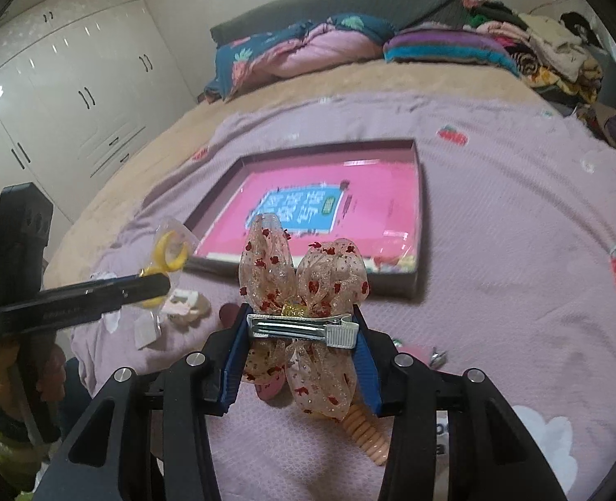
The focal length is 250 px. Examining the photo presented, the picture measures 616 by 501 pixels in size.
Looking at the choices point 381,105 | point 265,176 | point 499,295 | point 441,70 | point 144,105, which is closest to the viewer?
point 499,295

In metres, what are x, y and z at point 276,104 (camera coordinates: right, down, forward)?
(-0.105, -0.501, 0.763)

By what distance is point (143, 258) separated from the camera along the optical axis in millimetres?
379

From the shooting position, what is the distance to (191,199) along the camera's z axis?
439mm

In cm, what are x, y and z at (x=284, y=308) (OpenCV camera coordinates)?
(-1.0, 2.5, 10.7)

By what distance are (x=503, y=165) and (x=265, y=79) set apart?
1.275 meters

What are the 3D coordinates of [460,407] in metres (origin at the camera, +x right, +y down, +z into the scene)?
(0.049, 0.049, 0.057)

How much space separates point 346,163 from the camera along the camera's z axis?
0.371 meters

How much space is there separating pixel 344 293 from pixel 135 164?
4.265 feet

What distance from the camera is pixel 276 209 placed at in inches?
13.47

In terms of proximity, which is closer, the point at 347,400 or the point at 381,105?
the point at 347,400

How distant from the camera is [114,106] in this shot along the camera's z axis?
1515mm

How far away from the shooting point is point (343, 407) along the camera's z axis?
0.098m

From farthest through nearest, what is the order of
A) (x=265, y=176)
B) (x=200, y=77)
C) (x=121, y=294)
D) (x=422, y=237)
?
(x=200, y=77) → (x=265, y=176) → (x=422, y=237) → (x=121, y=294)

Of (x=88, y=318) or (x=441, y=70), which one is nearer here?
(x=88, y=318)

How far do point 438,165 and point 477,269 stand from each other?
17.5 centimetres

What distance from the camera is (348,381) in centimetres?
9.8

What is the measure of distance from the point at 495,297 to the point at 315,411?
178 millimetres

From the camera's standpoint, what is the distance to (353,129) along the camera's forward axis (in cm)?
43.7

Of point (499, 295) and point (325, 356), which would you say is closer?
point (325, 356)

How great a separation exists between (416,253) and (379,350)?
5.52 inches

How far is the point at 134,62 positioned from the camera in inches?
60.13

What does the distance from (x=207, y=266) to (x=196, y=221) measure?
105 millimetres
